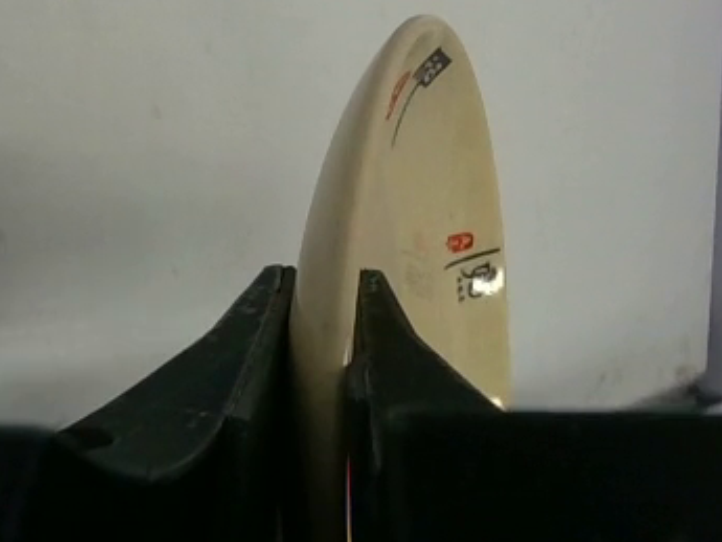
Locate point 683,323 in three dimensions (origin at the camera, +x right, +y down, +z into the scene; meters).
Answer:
(0.279, 0.045, 0.716)

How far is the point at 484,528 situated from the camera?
3.3cm

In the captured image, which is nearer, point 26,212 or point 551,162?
point 26,212

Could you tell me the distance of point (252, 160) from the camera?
360mm

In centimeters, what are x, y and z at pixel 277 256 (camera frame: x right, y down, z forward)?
(-3.9, -0.7, 37.8)

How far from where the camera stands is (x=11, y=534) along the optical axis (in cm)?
3.5

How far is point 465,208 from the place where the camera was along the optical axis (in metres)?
0.246

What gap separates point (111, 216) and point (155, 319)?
0.048 meters

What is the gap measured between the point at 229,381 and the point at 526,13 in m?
0.451

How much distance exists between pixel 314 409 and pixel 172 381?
0.022 metres

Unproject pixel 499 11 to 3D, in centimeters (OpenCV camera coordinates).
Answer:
(8.2, -15.3, 47.3)

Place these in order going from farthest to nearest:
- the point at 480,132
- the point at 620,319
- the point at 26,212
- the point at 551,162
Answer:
the point at 620,319 → the point at 551,162 → the point at 26,212 → the point at 480,132

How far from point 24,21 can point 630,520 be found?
0.969ft

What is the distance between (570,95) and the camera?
541mm

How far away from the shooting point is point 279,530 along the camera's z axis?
110mm

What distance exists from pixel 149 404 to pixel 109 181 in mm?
244

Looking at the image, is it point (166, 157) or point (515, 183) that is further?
point (515, 183)

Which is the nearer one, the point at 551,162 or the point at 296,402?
the point at 296,402

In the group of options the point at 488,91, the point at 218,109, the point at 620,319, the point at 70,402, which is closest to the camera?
the point at 70,402

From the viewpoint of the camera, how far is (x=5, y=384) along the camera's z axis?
29.6 centimetres

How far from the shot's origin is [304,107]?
1.239ft

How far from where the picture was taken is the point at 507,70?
487mm

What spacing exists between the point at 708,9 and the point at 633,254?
0.234 m
